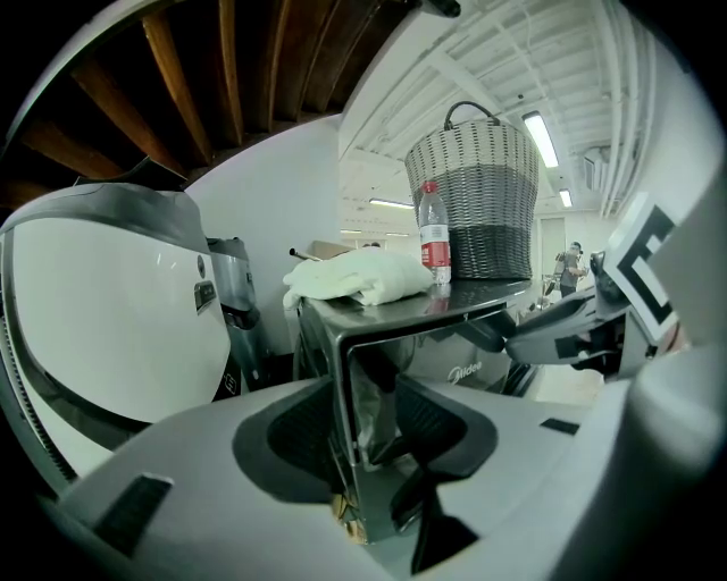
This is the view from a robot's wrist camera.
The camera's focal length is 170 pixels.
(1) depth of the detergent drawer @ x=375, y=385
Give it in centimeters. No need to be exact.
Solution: 11
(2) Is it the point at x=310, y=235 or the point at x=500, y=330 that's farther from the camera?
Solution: point at x=310, y=235
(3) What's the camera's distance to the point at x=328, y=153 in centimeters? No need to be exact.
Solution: 140
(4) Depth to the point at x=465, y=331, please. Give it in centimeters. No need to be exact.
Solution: 13
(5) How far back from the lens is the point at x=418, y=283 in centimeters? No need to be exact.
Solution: 21
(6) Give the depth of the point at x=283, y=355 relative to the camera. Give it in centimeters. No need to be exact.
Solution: 150
